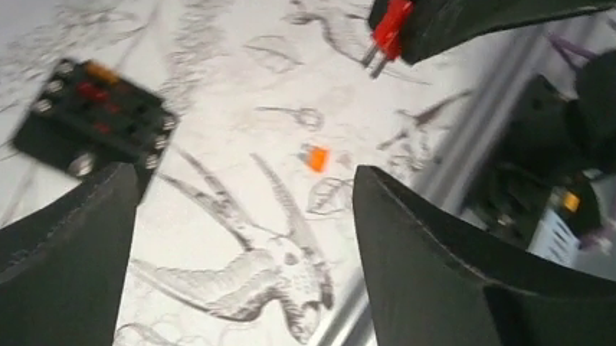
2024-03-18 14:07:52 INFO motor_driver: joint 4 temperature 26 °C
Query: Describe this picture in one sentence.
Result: A blurry view past two dark gripper fingers shows a pale surface printed with birds, with a black block holding small coloured pieces, a small orange piece lying loose, and another dark gripper holding a red piece with metal prongs.
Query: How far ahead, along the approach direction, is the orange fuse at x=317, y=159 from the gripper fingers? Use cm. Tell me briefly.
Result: The axial distance from the jaws to the orange fuse at x=317, y=159 is 15.9 centimetres.
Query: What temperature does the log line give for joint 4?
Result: The log line gives 26 °C for joint 4.
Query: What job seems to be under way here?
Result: Handling small fuses, probably putting them in or taking them out of the black block.
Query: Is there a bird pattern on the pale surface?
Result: Yes, there is.
